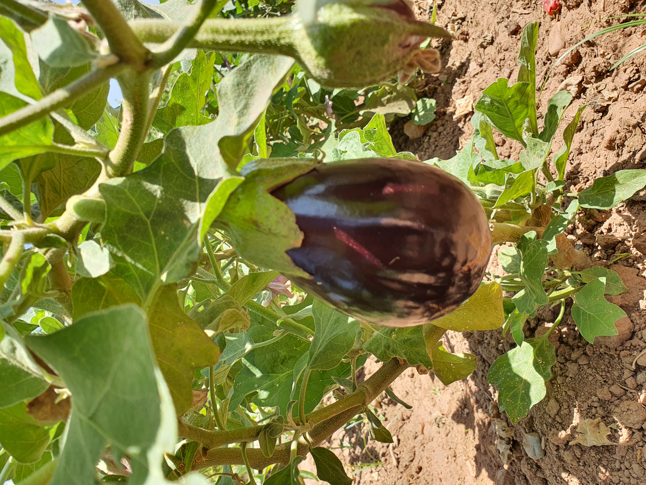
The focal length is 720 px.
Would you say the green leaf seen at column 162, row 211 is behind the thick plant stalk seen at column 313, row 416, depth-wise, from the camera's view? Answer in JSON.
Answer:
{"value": false}
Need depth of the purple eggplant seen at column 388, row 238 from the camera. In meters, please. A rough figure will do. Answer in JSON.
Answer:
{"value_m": 0.36}
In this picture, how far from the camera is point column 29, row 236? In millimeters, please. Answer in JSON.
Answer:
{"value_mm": 380}
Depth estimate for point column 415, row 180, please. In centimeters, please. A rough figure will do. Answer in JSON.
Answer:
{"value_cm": 37}
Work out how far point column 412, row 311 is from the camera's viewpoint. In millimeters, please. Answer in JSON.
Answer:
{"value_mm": 375}
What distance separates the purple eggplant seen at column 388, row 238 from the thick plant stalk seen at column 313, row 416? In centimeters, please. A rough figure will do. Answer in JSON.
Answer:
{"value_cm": 22}
